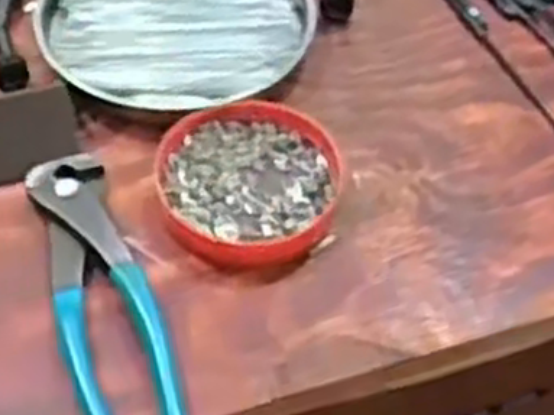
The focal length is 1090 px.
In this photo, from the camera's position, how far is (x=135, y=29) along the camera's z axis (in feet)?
1.791

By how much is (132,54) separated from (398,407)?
85.0 centimetres

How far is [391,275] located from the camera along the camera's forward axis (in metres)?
0.462

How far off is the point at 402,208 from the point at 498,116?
78mm

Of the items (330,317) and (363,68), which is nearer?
(330,317)

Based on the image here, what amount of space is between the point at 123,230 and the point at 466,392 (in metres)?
0.905

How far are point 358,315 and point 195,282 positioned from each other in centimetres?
6.8

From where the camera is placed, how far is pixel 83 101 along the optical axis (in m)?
0.519

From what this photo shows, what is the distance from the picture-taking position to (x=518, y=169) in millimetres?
506

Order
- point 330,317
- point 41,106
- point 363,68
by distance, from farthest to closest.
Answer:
point 363,68, point 41,106, point 330,317

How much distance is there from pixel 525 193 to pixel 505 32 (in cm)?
11.4

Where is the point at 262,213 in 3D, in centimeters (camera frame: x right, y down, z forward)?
(-0.6, 0.2, 47.6)

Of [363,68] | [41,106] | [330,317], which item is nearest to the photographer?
[330,317]

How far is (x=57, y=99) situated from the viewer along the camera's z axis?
1.625 ft

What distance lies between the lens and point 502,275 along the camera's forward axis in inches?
18.83

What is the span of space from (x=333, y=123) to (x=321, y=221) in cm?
6.8

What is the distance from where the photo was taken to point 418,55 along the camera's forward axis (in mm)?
556

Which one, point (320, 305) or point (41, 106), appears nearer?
point (320, 305)

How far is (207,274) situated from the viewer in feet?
1.504

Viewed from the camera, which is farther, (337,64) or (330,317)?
(337,64)

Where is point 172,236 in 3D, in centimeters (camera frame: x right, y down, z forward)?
(-4.5, 1.2, 47.1)

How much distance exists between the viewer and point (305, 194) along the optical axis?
1.591 feet

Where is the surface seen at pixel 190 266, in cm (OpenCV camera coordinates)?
(-3.7, 2.5, 46.1)
